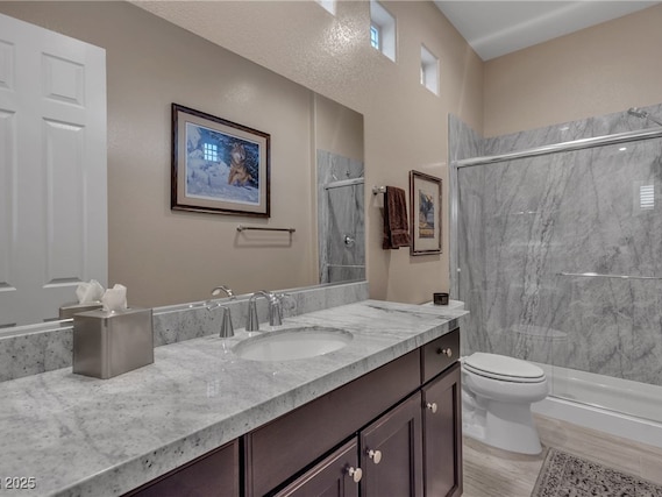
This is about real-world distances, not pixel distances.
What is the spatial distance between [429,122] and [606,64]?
162cm

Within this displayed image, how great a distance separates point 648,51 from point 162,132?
11.5ft

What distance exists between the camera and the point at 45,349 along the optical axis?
86 cm

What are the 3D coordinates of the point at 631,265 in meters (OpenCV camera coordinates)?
(2.28, 0.13, 2.63)

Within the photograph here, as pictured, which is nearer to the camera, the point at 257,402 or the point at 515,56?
the point at 257,402

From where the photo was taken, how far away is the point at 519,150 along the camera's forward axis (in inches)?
116

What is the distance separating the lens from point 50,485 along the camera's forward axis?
1.44 ft

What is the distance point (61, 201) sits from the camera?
0.92m

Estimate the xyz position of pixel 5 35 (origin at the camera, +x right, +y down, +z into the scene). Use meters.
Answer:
(-0.75, -0.49, 0.84)

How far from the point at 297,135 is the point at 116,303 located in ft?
3.32

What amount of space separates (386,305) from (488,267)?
6.20 ft

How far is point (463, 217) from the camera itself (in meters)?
2.99

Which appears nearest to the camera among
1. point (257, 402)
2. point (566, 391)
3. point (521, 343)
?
point (257, 402)

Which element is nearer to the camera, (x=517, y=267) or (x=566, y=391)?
(x=566, y=391)

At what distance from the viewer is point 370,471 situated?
0.99 m

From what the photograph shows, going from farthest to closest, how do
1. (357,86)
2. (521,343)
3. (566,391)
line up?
(521,343)
(566,391)
(357,86)

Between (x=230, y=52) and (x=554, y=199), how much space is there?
2.75 metres

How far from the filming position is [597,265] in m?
2.74

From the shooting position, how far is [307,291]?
1.58m

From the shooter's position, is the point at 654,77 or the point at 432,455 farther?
the point at 654,77

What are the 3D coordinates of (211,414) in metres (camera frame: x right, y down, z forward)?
(-0.21, 0.29, 0.62)

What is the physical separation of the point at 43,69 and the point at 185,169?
0.41 m

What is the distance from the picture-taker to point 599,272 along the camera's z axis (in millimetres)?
2731
